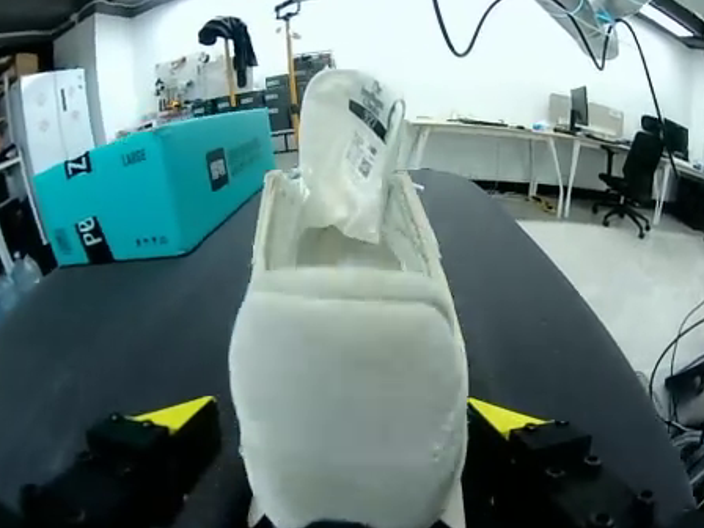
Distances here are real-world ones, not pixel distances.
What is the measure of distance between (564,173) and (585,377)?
3.331 meters

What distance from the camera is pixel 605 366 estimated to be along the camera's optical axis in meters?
0.171

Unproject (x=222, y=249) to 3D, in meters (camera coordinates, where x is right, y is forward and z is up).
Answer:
(-0.153, 0.372, 0.019)

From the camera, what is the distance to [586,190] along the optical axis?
2.828 metres

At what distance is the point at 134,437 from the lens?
0.058 metres

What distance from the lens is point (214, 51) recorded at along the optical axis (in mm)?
2583

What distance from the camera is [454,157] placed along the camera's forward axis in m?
3.034

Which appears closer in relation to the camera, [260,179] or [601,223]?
[260,179]

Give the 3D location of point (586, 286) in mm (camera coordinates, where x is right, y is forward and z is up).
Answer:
(1343, 1541, -102)

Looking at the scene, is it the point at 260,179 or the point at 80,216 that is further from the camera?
the point at 260,179

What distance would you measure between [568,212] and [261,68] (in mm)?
3122

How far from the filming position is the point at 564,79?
242.6cm

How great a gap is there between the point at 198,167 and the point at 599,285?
203.9 centimetres

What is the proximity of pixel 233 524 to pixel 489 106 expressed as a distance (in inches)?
131.48

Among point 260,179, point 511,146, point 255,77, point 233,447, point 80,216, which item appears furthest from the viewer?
point 511,146

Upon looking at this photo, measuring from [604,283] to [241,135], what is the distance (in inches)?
79.32

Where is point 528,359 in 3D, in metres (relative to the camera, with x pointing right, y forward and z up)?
(0.117, 0.189, -0.060)

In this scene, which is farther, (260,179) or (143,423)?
(260,179)

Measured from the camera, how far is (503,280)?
0.276 meters

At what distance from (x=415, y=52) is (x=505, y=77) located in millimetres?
876

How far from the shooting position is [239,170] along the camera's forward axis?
0.510m

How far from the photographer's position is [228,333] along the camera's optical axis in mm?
230

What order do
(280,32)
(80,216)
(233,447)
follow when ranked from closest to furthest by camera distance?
1. (233,447)
2. (80,216)
3. (280,32)
